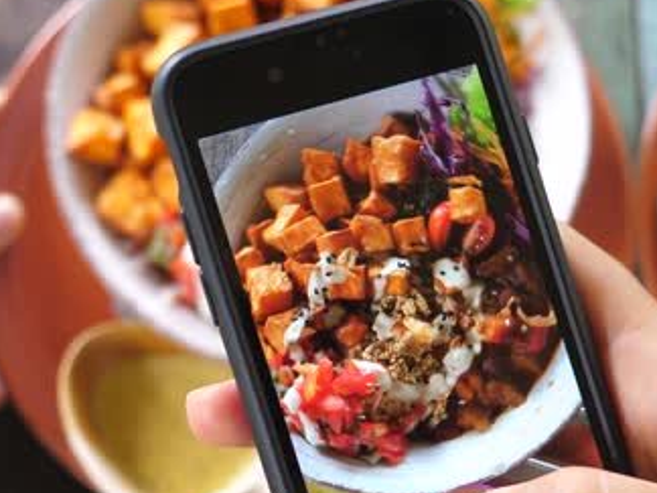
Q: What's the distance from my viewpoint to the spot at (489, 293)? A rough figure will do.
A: 38 centimetres
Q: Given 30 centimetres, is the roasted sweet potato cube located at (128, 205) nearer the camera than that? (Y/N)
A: N
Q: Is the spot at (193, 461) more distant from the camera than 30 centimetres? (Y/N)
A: Y
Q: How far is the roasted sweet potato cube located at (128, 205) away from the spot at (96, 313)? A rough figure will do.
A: 4 centimetres
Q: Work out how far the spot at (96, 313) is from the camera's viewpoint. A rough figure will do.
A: 53 centimetres
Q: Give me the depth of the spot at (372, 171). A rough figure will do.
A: 37 centimetres
